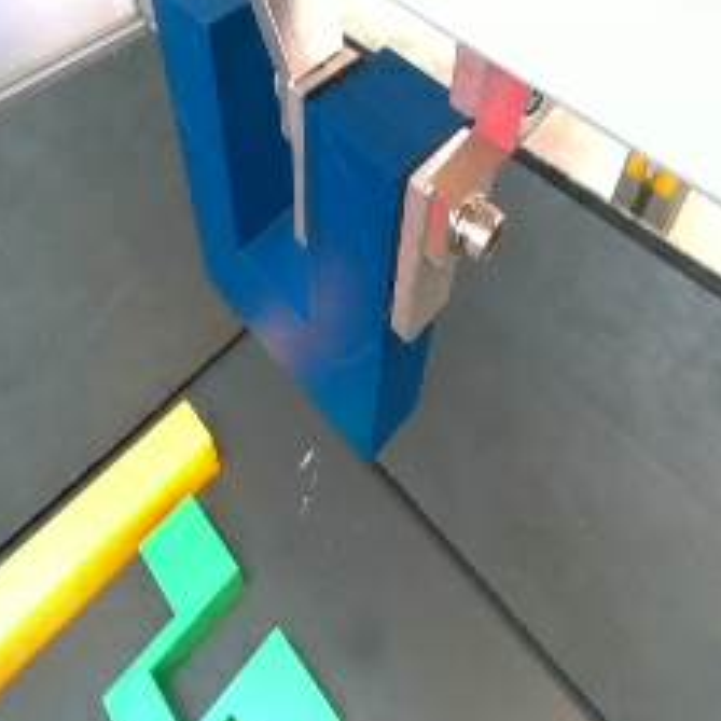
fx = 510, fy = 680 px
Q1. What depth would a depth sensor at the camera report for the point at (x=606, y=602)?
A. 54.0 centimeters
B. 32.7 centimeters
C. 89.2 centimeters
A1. B

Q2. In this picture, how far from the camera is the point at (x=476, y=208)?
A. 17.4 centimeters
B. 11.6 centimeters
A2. B

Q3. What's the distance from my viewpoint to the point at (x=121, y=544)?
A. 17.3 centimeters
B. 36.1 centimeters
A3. B

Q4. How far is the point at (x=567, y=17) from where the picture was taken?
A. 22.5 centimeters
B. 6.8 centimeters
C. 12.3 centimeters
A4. B

